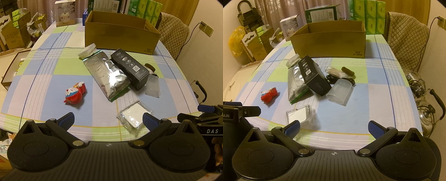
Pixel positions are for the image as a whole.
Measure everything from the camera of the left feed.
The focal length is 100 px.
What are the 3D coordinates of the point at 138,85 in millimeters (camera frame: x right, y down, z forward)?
(85, -8, 296)

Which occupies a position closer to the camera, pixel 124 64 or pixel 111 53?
pixel 124 64

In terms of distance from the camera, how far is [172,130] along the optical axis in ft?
0.246

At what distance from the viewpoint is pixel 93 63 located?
34.1cm

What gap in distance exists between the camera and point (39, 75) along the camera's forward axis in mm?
316

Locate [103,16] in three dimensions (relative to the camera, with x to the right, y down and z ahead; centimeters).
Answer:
(-3.0, -40.6, 48.1)

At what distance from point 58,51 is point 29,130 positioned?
1.396ft

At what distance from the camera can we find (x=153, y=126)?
0.104 m

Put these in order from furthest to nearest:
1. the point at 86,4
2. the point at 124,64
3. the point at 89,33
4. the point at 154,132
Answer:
the point at 86,4 → the point at 89,33 → the point at 124,64 → the point at 154,132

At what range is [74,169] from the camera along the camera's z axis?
0.038 metres

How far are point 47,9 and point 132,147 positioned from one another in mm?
1901

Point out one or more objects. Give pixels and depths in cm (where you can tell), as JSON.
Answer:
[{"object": "cardboard box", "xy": [119, 37], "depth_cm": 40.2}, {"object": "clear plastic case", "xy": [133, 115]}, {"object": "black carton", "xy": [131, 68], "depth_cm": 28.4}, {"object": "shiny silver pouch", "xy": [110, 78], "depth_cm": 30.2}, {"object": "desk", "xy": [41, 86], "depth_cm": 29.3}]

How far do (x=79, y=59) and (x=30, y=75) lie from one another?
0.693 ft

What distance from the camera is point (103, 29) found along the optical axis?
1.196ft

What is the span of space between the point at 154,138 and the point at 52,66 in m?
0.400

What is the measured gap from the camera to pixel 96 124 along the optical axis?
254 millimetres

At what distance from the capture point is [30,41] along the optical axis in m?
0.935

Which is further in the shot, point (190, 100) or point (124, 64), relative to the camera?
point (190, 100)
